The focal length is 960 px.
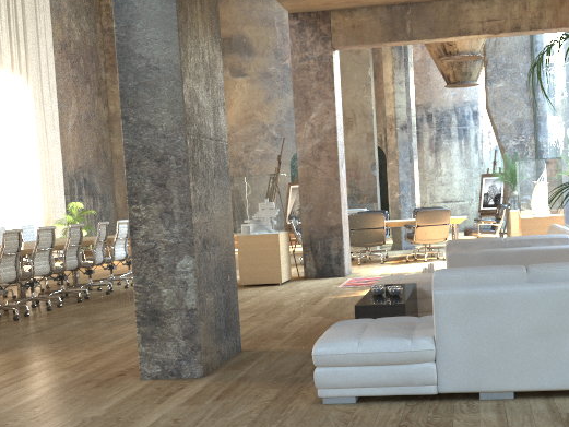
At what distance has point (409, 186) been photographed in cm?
2000

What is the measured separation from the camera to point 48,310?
38.4 ft

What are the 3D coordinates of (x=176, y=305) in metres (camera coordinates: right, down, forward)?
(-0.73, 0.62, 6.48)

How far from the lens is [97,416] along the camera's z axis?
5435 mm

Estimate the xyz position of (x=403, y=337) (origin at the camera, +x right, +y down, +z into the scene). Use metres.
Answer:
(0.66, 0.69, 5.29)

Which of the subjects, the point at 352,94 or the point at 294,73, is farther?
the point at 352,94

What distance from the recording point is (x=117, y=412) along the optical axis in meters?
5.52

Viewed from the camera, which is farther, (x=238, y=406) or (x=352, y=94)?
(x=352, y=94)

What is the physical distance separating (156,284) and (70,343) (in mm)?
2483

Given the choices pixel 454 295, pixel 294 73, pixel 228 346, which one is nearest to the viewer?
pixel 454 295

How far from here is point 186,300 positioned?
6.47 m

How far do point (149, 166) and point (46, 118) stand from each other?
18679 millimetres

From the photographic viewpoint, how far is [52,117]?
24725mm

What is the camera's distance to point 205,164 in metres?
6.87

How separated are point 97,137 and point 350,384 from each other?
23618 mm

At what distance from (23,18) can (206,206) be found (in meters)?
18.2

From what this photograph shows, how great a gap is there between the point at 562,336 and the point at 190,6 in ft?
11.2

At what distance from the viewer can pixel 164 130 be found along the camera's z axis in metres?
6.47

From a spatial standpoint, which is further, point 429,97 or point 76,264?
point 429,97

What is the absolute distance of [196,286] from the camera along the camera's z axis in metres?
6.45

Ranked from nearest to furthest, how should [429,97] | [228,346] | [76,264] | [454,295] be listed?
1. [454,295]
2. [228,346]
3. [76,264]
4. [429,97]

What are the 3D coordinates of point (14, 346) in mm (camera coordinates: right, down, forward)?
(-2415, 1200, 8668)

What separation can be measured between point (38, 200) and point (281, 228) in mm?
8642
